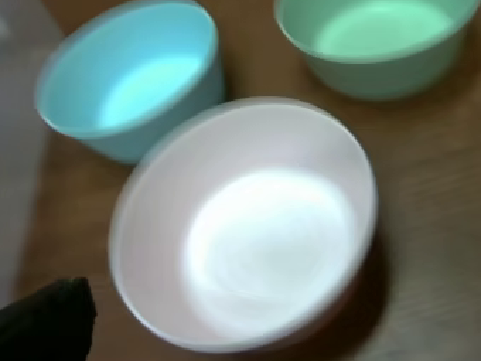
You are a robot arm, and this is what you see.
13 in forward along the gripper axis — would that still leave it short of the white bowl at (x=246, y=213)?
no
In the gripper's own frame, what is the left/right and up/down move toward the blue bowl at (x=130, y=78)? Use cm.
left by 13.0, down by 3.1
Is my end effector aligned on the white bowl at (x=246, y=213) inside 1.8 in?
no
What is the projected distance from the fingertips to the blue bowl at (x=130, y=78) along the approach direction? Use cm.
25.4
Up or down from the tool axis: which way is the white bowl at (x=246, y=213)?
down
